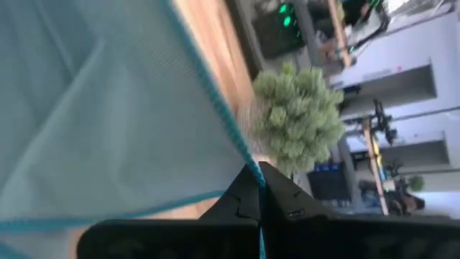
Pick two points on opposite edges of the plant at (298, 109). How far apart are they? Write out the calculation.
Physical size ≈ 12.8 cm
Edges: (297, 72), (300, 171)
Size in the image = √((300 - 297)² + (171 - 72)²) = 99 px
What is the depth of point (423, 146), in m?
3.22
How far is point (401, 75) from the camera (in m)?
3.16
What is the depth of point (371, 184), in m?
3.03
